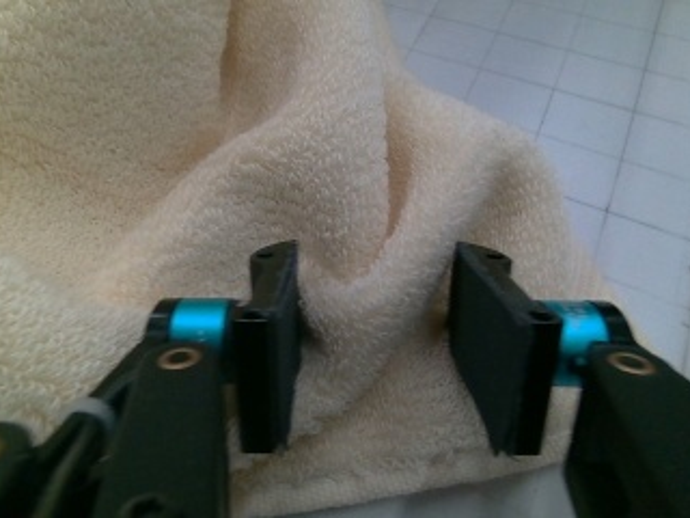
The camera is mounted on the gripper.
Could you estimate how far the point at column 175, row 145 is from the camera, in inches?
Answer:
5.4 inches
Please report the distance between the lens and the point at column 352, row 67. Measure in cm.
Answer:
10.3 centimetres
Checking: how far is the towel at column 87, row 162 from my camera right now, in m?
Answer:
0.125 metres
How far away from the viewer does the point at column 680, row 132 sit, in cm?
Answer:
13.8 centimetres
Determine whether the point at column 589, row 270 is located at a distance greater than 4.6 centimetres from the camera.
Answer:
Yes
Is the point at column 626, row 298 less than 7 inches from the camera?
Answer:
Yes
